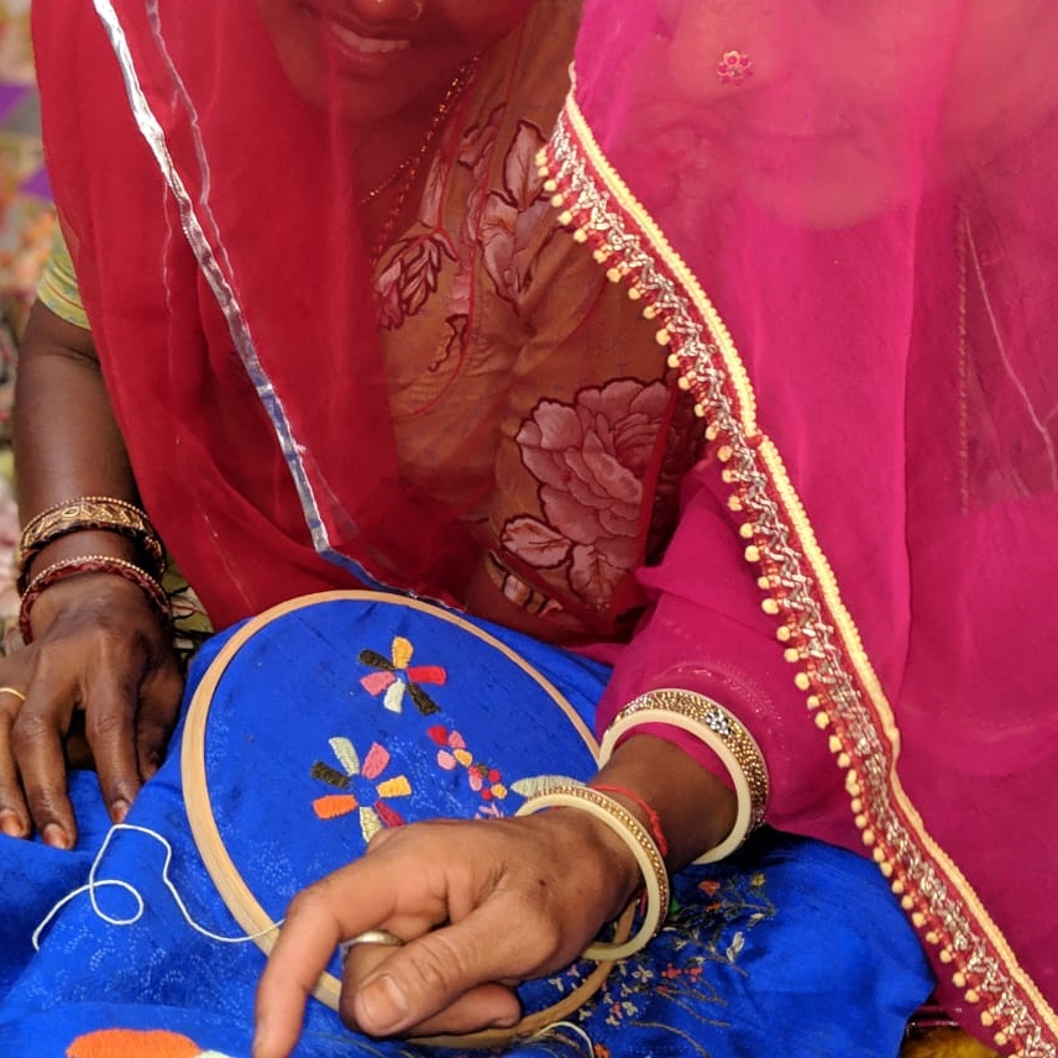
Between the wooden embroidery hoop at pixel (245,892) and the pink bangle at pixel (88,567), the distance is 0.25 meters.
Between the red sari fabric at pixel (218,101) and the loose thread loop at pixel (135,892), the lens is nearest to the loose thread loop.
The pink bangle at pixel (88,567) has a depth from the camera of 1.11 meters.
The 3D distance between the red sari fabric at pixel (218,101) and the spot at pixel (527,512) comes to 0.23 meters.
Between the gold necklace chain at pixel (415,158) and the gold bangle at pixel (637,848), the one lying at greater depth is the gold necklace chain.
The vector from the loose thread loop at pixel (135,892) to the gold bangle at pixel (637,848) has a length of 0.18 meters.
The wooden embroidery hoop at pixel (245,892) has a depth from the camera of 0.90 meters.
